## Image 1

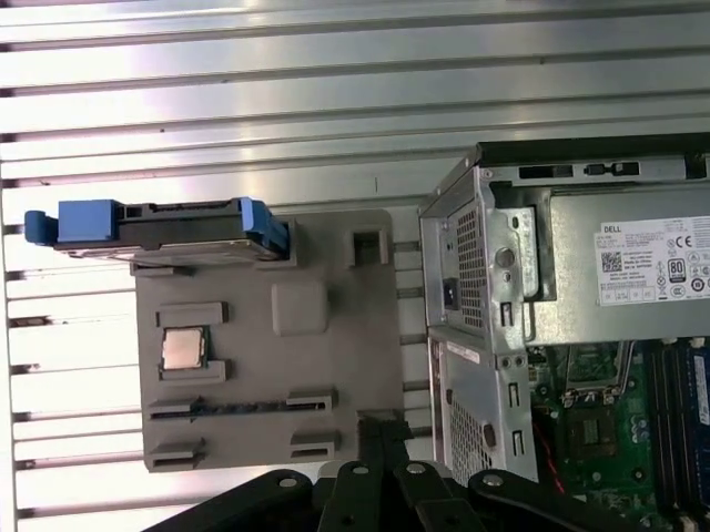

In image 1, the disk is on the left.
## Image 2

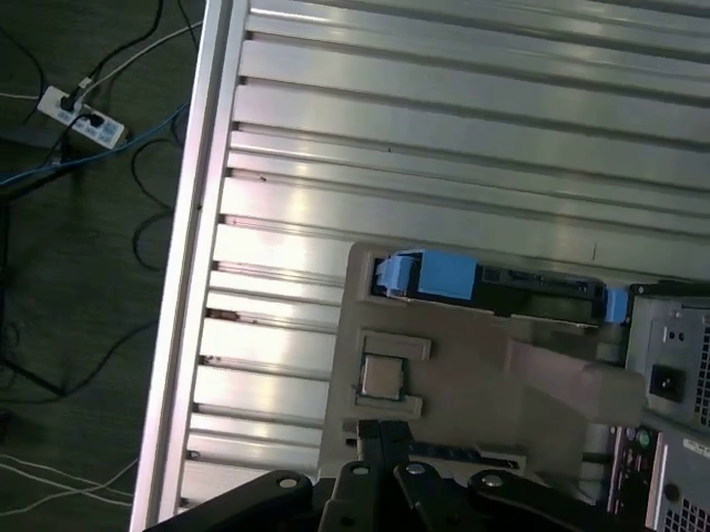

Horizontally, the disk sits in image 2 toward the right.
